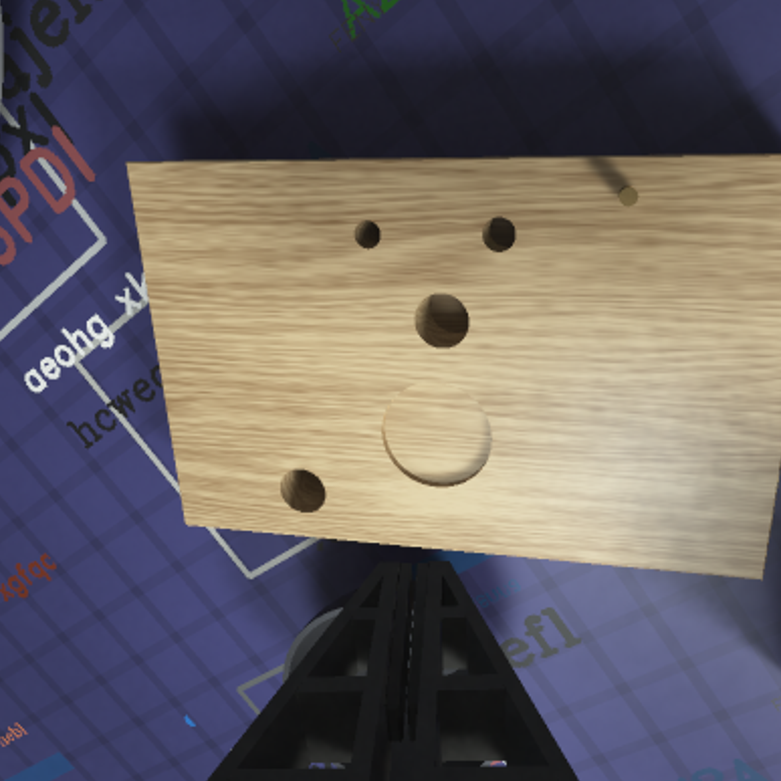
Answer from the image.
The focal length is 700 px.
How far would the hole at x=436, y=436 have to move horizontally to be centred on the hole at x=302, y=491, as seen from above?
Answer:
approx. 5 cm
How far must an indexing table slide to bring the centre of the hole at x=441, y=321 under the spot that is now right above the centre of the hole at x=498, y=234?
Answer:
approx. 3 cm
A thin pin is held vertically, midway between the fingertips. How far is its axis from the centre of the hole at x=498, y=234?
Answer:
approx. 5 cm
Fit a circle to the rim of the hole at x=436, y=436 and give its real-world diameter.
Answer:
approx. 4 cm
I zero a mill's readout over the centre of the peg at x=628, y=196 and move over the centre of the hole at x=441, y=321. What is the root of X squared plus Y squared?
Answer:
approx. 6 cm
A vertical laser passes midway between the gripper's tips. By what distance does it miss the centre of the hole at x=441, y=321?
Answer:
approx. 3 cm
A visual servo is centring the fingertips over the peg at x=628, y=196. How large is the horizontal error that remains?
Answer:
approx. 7 cm
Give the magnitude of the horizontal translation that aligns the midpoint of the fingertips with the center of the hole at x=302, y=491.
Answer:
approx. 8 cm
